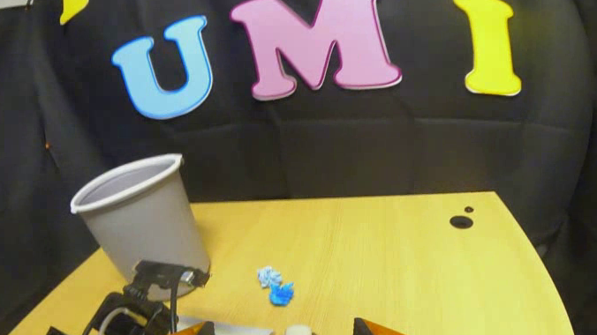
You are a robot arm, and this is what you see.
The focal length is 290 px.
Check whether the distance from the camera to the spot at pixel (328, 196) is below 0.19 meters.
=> nope
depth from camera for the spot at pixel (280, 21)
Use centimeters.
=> Estimated at 23.5 centimeters.
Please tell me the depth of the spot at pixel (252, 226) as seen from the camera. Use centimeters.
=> 28.3 centimeters.
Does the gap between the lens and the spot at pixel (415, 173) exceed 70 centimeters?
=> nope
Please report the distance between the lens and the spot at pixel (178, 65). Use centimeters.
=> The spot at pixel (178, 65) sits about 26.7 centimeters away.
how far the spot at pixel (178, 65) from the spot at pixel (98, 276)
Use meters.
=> I get 0.285 meters.
